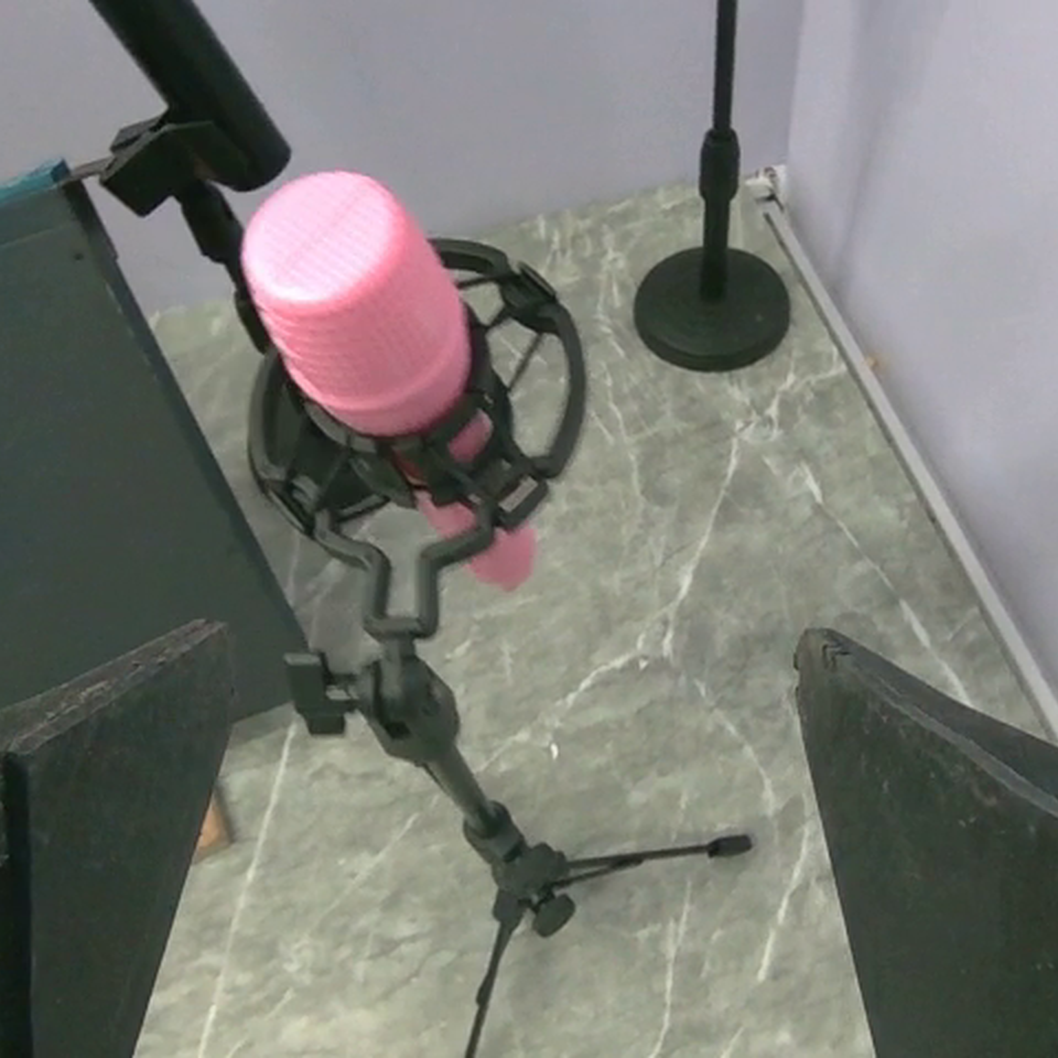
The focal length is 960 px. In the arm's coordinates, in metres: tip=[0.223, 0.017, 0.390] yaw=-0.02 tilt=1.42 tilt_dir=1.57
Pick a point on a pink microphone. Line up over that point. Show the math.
Pink microphone: pixel (344, 270)
Where the gripper would land: (636, 959)
Gap right in the image ≈ -0.038 m
Gap up in the image ≈ 0.087 m
Image right, in the arm's axes = (cos(yaw), sin(yaw)) = (cos(-0.02), sin(-0.02)) = (1.000, -0.020)
Image up, in the arm's axes = (-sin(yaw), cos(yaw)) = (0.020, 1.000)
Move = gap right × image right + gap up × image up = -0.038 × (1.000, -0.020) + 0.087 × (0.020, 1.000) = (-0.036, 0.088) m
Target = tip + move = (0.223, 0.017) + (-0.036, 0.088) = (0.187, 0.105) m
Distance to move = √((-0.036)² + 0.088²) = 0.095 m
Lined up before the move (within 0.02 m)? 0.095 ≥ 0.02, so no
